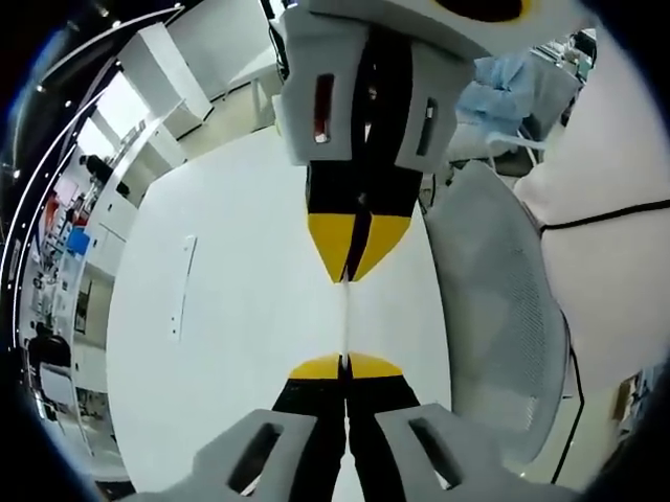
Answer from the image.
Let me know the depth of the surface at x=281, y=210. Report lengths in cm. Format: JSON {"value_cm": 49.2}
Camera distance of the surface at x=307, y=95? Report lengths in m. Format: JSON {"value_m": 0.067}
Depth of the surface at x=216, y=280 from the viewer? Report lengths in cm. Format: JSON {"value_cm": 44.8}
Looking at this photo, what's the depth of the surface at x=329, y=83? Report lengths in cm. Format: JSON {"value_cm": 6.5}
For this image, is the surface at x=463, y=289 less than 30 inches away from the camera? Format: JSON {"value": true}
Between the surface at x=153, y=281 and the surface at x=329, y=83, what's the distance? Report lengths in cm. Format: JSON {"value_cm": 74.8}
